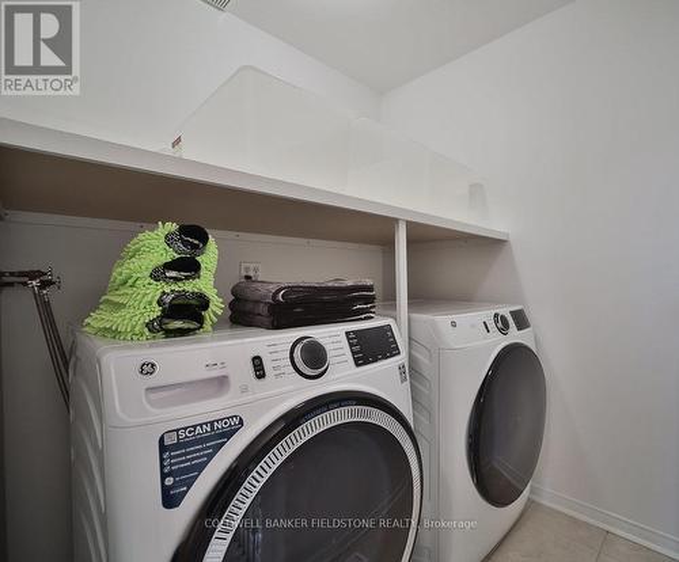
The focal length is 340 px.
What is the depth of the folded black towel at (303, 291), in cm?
87.6
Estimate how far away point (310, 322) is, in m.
0.85
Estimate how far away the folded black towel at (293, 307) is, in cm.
88.6
